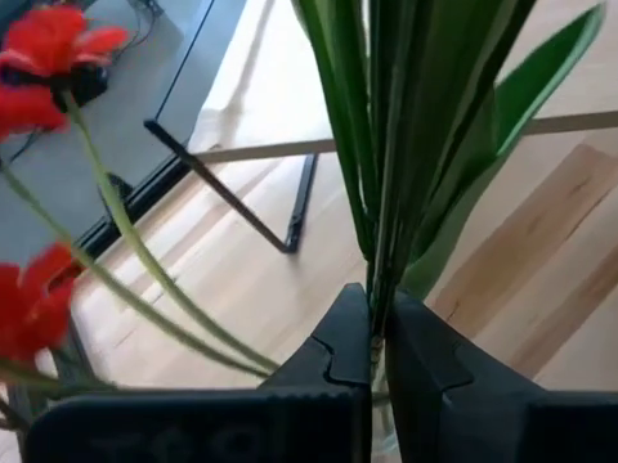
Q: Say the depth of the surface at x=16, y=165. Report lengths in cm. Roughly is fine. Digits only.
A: 255
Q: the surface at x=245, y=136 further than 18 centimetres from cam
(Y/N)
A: Y
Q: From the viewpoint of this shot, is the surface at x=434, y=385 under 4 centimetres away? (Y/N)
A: N
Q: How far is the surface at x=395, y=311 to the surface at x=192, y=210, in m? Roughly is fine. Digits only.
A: 0.41
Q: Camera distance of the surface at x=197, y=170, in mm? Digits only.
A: 283
